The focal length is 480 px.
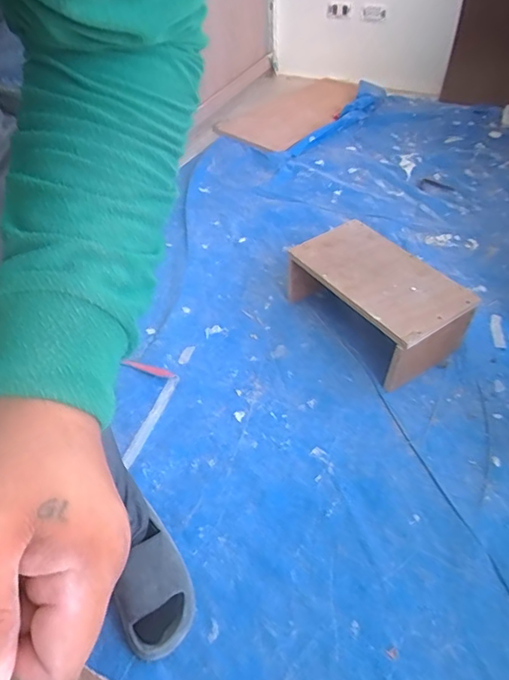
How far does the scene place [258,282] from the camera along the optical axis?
4.424ft

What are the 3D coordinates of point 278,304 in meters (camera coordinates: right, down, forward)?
(0.063, -0.093, 1.285)

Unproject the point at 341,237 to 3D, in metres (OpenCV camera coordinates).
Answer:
(0.219, -0.256, 1.209)

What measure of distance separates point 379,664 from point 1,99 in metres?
0.862

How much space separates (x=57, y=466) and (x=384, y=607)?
29.89 inches

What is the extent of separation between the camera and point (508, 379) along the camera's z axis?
108.6 centimetres

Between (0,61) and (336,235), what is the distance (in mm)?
921

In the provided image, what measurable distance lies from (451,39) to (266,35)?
2.904 ft

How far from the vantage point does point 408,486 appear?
923 millimetres

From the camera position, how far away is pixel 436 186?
5.506 ft

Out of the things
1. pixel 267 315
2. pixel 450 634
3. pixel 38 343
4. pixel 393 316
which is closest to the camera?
pixel 38 343

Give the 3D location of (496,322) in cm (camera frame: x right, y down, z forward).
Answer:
(60.4, -4.4, 120.1)

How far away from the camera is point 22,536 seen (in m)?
0.176

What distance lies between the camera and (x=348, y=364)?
1.134 metres

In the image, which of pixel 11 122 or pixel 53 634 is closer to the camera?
pixel 53 634

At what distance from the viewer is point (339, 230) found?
1255 millimetres

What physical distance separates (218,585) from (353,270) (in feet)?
2.290

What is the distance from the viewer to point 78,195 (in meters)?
0.239

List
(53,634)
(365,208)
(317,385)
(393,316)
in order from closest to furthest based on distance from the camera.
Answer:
1. (53,634)
2. (393,316)
3. (317,385)
4. (365,208)

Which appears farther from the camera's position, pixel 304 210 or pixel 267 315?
pixel 304 210

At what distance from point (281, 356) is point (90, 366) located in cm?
95.3

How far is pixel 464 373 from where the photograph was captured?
1102 mm
